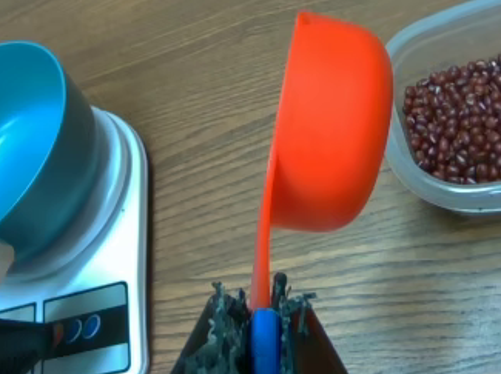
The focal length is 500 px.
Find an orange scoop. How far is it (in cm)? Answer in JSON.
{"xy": [335, 100], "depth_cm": 12.0}
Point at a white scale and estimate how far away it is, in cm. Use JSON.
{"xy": [79, 287], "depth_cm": 33.7}
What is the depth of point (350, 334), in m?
0.286
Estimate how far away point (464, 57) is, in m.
0.299
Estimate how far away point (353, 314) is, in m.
0.290
